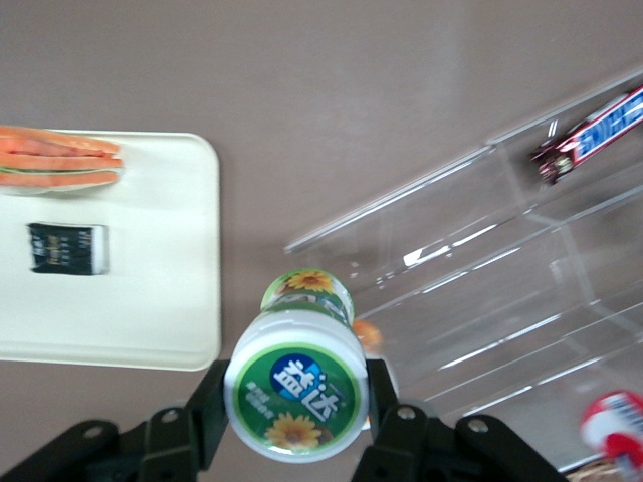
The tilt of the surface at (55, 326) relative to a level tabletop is 0 degrees.
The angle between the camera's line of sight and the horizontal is 82 degrees.
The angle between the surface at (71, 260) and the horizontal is 5 degrees.
